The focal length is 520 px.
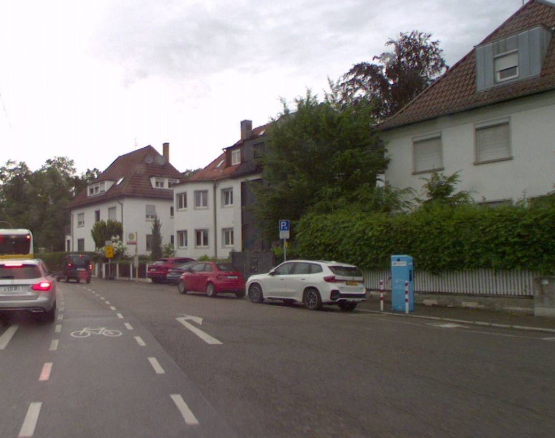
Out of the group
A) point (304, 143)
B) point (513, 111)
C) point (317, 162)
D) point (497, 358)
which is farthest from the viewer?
point (317, 162)

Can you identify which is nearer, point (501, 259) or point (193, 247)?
point (501, 259)

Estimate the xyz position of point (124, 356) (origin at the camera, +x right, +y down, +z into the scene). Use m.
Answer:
(-2.13, 1.90, 6.86)

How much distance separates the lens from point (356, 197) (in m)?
24.6

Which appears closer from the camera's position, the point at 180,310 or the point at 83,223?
the point at 180,310

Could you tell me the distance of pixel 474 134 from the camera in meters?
24.1

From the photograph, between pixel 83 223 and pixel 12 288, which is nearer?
pixel 12 288

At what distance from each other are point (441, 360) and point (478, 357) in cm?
79

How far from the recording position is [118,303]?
1439 centimetres

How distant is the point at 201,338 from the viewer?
8.72 meters

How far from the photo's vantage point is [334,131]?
25.1m

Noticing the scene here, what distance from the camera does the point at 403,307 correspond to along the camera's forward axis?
58.6 feet

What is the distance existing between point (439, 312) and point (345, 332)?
7.18 meters

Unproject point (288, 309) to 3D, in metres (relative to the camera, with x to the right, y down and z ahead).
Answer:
(0.15, 2.56, 15.19)

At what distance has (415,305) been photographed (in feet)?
59.5

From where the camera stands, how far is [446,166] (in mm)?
24768

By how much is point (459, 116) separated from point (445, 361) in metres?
18.2

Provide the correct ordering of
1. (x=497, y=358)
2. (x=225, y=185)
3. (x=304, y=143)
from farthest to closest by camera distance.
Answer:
1. (x=225, y=185)
2. (x=304, y=143)
3. (x=497, y=358)

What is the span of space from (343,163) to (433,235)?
6.85 meters

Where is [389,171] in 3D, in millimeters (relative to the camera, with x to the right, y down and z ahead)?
(4713, -2114, 26497)

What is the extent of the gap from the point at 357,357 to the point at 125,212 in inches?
1689

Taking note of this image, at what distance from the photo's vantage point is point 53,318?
1013 centimetres

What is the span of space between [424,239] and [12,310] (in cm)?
1409
